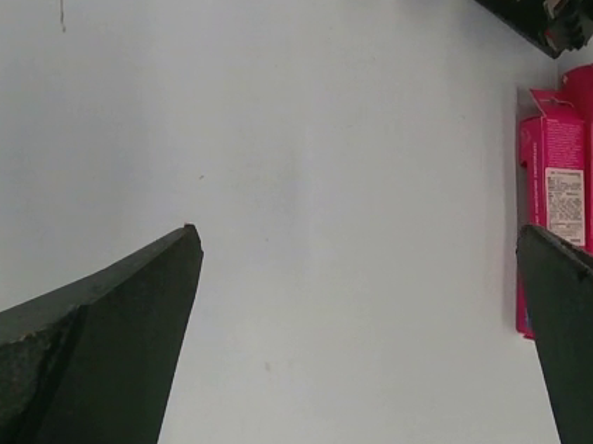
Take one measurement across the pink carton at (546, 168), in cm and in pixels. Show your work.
Physical size ≈ 4.2 cm
Edges: (526, 169), (584, 168)
Size in the image = √((584 − 526)² + (169 − 168)²) = 58 px
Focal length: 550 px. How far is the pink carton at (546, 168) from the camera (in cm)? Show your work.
Distance from the camera = focal length × physical size / size in the image = 550 × 4.2 / 58 = 39.8 cm
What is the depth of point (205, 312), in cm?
33.1
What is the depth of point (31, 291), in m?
0.300
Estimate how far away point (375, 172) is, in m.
0.374
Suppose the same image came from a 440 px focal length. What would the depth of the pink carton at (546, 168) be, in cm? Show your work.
Distance from the camera = focal length × physical size / size in the image = 440 × 4.2 / 58 = 31.9 cm
